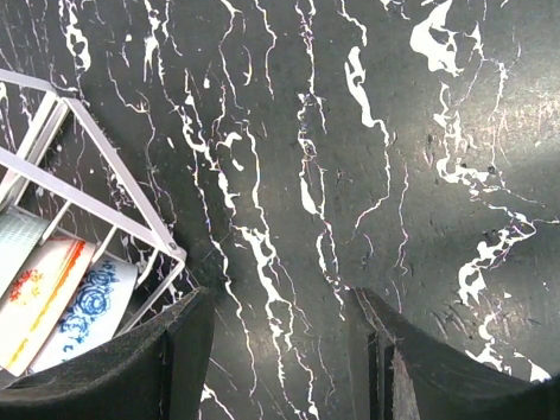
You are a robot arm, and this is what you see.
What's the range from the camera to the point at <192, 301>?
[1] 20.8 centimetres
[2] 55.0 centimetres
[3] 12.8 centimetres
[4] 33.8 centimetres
[3] 12.8 centimetres
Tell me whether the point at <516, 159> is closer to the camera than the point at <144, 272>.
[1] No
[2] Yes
[2] Yes
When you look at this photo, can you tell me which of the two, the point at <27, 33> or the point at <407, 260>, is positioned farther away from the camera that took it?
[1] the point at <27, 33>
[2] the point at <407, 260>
[1] the point at <27, 33>
